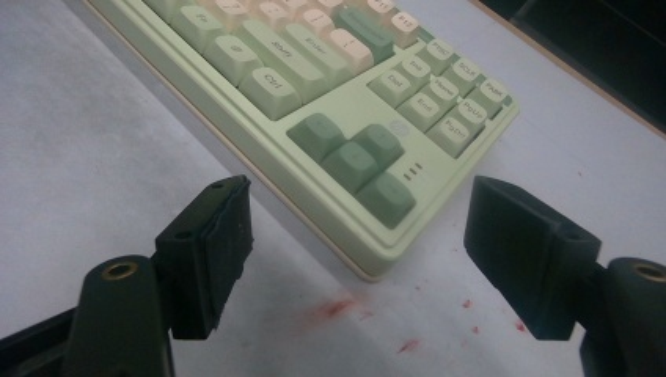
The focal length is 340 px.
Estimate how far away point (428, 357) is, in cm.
12.9
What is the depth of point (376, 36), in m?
0.185
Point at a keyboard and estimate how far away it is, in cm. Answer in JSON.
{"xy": [362, 117], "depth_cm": 15.9}
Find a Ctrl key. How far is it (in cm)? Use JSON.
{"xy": [264, 87], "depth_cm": 14.1}
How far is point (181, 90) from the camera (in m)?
0.152
